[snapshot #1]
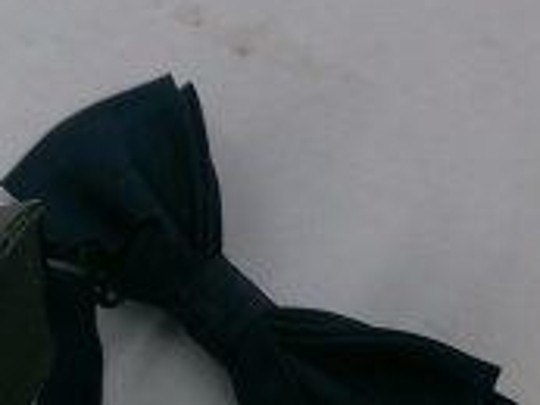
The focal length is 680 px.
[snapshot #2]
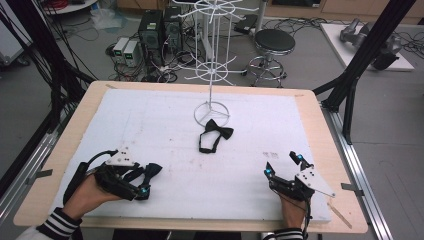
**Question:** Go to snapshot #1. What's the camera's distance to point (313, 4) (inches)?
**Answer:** The distance from the camera to point (313, 4) comes out to 7.4 inches.

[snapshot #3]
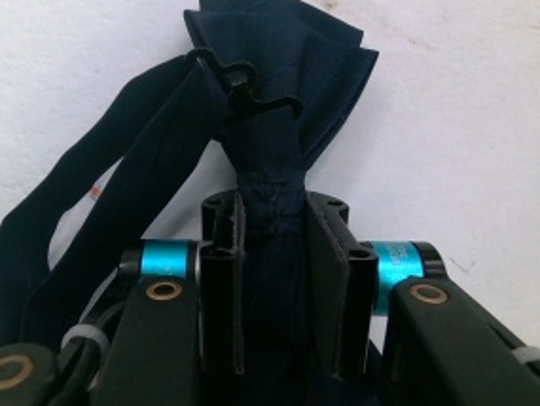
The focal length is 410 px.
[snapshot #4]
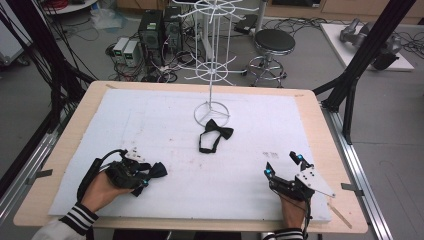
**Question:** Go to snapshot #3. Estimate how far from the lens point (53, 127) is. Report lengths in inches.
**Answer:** The range from the camera to point (53, 127) is 4.4 inches.

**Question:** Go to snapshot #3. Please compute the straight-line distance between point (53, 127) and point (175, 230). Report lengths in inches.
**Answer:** The estimated distance from point (175, 230) to point (53, 127) is 2.0 inches.

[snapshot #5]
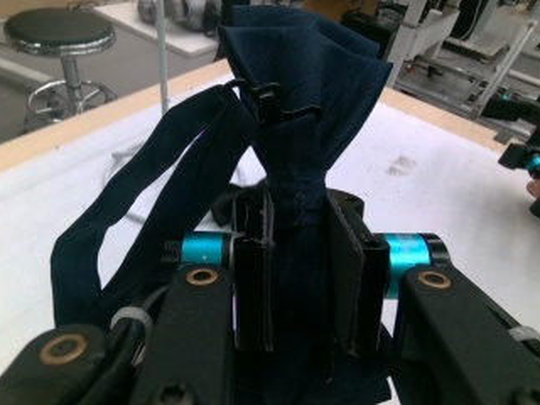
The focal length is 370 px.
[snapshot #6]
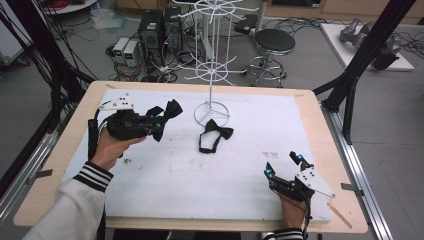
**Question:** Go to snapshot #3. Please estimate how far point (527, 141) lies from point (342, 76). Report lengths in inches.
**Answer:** A string stretched from point (527, 141) to point (342, 76) would measure 2.7 inches.

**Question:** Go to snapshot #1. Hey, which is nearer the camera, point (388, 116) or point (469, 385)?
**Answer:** Out of point (388, 116) and point (469, 385), closest to the camera is point (469, 385).

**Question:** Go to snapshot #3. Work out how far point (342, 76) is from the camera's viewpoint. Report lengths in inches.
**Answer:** From the lens, point (342, 76) is about 4.0 inches away.

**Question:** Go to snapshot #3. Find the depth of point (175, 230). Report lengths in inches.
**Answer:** As far as I can tell, point (175, 230) is 3.7 inches from the camera.

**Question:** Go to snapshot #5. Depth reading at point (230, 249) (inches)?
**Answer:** Point (230, 249) sits 3.3 inches from the camera.

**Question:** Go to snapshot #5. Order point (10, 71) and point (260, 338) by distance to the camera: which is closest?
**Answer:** Of point (10, 71) and point (260, 338), the shallower in depth is point (260, 338).

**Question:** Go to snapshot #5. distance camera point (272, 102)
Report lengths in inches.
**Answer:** In camera coordinates, point (272, 102) has a depth of 3.6 inches.

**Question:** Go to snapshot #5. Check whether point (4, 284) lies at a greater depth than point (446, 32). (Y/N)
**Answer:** N

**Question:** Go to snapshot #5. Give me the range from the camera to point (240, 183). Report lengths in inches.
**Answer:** In camera coordinates, point (240, 183) has a depth of 14.8 inches.

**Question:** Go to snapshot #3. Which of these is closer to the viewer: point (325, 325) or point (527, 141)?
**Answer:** Comparing point (325, 325) and point (527, 141), the smaller distance from the camera belongs to point (325, 325).

